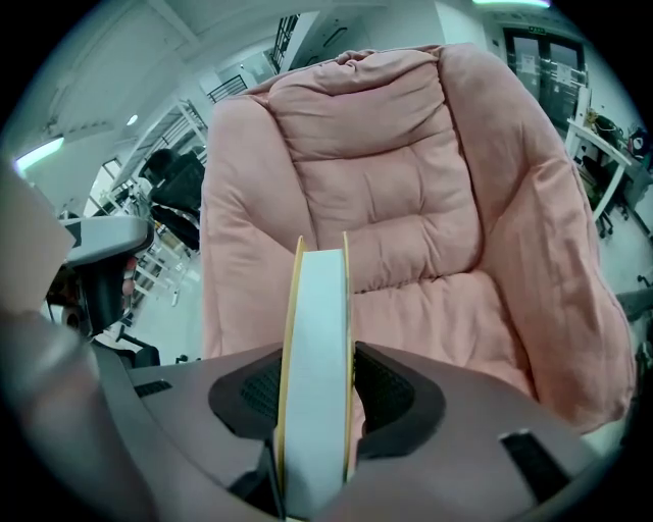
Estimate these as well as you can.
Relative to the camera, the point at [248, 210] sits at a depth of 23 cm.
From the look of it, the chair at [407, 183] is 26 cm from the camera.
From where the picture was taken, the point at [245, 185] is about 22 cm away.
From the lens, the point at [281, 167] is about 25 cm away.
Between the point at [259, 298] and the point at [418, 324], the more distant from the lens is the point at [418, 324].
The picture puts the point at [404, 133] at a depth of 22 cm.
